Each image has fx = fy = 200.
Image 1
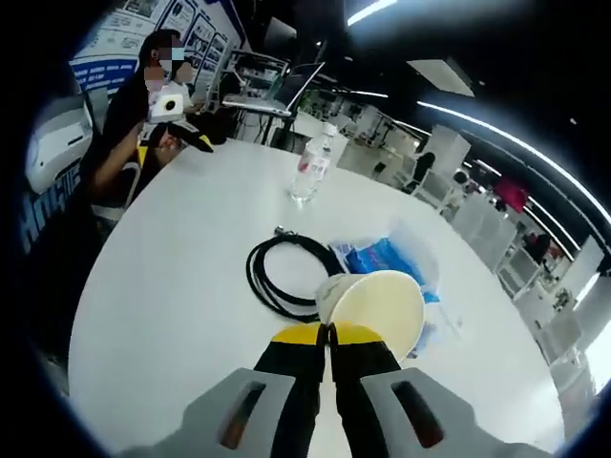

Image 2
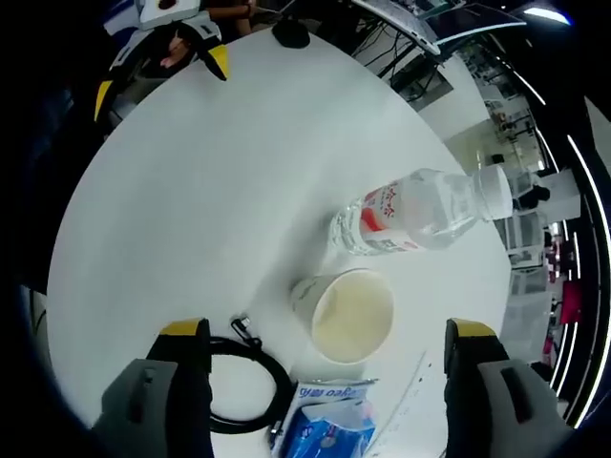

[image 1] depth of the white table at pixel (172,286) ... 6.8 inches
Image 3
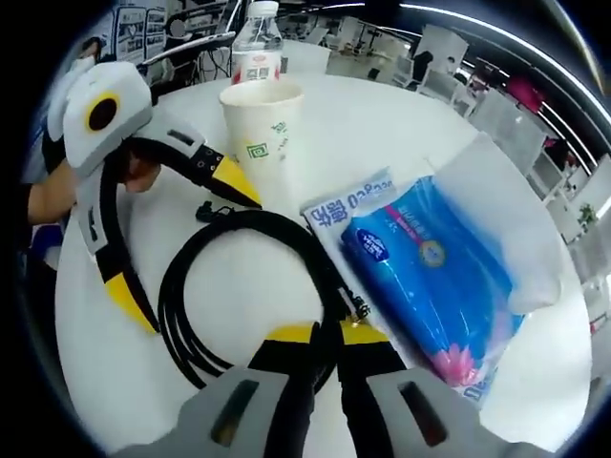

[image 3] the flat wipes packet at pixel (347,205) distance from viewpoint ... 6.3 inches
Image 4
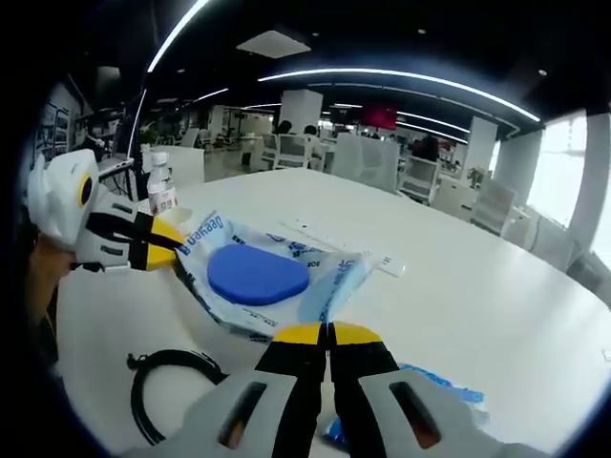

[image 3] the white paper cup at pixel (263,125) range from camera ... 5.3 inches
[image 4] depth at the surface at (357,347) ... 3.2 inches
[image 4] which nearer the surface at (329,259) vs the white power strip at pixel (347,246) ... The surface at (329,259)
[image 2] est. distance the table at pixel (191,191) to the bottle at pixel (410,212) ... 7.7 inches
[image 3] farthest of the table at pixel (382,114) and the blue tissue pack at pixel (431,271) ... The table
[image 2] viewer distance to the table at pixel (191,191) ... 6.5 inches
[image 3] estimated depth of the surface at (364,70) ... 127.1 inches
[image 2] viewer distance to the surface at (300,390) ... 6.2 inches
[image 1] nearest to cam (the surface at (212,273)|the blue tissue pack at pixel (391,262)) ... The surface at (212,273)
